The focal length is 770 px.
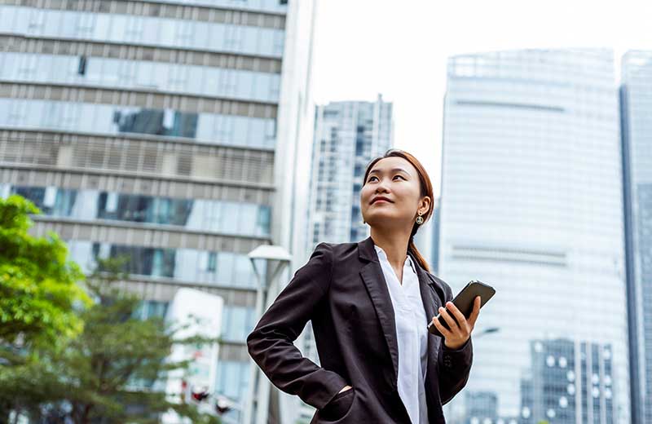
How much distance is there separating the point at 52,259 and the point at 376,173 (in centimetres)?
908

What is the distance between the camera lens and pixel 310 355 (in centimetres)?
6272

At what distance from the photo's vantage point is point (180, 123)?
36125 mm

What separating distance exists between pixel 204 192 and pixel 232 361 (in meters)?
8.01

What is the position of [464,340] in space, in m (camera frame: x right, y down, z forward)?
(0.35, 0.32, 1.93)

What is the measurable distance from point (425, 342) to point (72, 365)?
1860 centimetres

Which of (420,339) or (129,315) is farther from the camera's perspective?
(129,315)

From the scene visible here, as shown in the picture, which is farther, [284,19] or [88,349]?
[284,19]

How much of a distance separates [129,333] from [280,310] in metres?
18.4

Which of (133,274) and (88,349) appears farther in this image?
(133,274)

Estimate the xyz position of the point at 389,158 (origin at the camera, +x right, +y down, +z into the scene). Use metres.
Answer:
(0.18, -0.15, 2.13)

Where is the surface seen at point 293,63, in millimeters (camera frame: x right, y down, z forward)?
(-1527, -7053, 36281)

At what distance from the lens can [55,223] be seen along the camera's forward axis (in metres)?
34.6

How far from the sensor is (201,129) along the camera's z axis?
36094mm

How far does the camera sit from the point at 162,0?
37.2m

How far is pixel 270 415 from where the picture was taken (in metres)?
34.1

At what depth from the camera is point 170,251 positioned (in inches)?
1348

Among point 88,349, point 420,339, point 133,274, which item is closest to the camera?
point 420,339

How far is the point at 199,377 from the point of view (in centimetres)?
2134

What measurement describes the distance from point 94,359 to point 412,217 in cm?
1880

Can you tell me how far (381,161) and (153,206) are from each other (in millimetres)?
33997

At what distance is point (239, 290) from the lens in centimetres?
3341

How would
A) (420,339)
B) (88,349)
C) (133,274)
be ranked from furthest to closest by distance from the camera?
(133,274), (88,349), (420,339)
